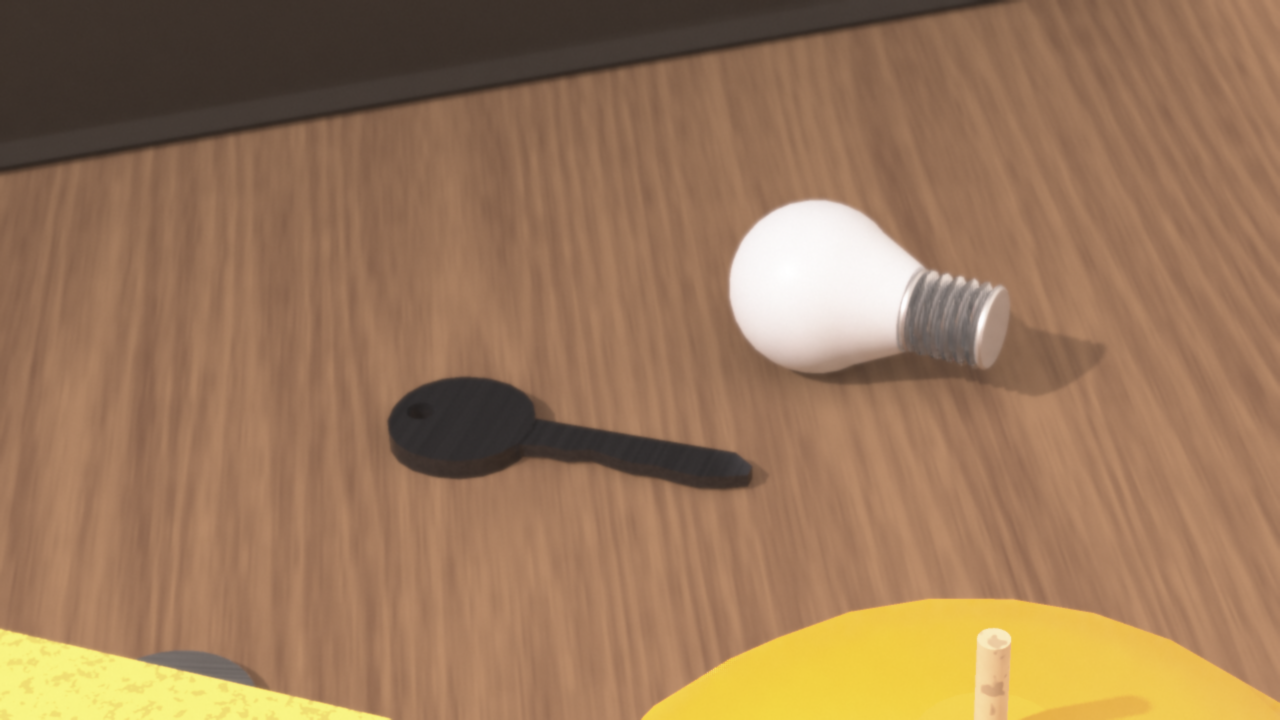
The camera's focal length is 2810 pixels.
Guess how far the bulb at column 854, row 295 is from the lens.
Approximately 37.8 cm

Seen from the camera, which is farther off, the surface at column 474, row 190 or the key at column 510, row 431?
The surface at column 474, row 190

how far apart the key at column 510, row 431 and the surface at column 852, row 662
Approximately 15.8 cm

